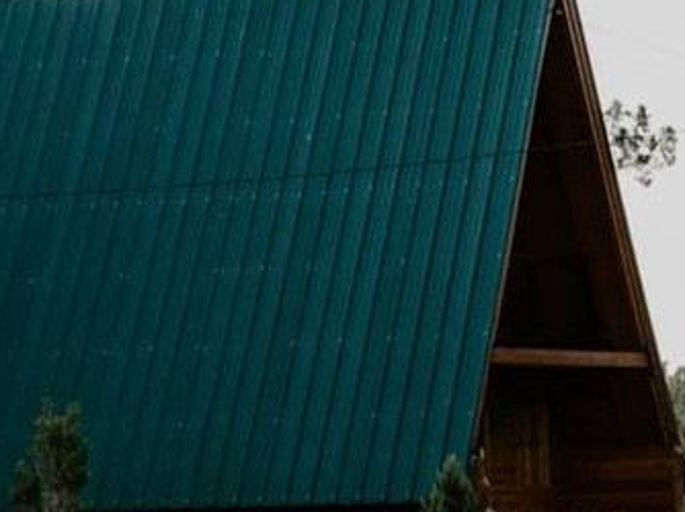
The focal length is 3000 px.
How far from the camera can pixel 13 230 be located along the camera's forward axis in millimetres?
34655

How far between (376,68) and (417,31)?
2.18ft

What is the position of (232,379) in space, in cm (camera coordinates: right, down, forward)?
(-119, 134, 3247)

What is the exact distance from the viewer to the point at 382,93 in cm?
3407

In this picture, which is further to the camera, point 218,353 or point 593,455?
point 593,455

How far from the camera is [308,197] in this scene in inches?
1325

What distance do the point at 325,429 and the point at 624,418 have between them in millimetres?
8045

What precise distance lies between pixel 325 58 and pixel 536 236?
14.9 feet

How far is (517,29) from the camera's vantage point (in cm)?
3396

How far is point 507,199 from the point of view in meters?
32.6

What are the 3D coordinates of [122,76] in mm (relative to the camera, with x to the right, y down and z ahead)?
(-2602, -2119, 35418)

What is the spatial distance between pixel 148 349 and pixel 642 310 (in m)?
6.95

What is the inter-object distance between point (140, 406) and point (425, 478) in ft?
11.8

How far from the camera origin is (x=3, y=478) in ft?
106

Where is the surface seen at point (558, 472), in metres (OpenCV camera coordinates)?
(2.80, 2.80, 38.99)

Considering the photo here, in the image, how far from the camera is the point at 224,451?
105 feet

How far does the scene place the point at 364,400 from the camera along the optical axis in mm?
31748

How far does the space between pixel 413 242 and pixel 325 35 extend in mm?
3350

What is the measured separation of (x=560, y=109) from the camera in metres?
36.4
